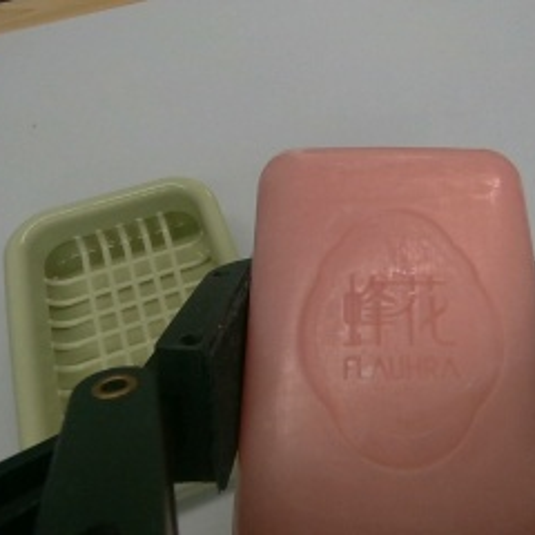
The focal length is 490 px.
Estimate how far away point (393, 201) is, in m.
0.078
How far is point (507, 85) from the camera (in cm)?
29.7
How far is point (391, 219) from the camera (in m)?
0.076
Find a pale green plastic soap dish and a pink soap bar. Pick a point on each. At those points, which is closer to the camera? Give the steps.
Pale green plastic soap dish: pixel (112, 255), depth: about 20.8 cm
Pink soap bar: pixel (402, 442), depth: about 6.6 cm
Depths: 6.6 < 20.8
Closer: pink soap bar
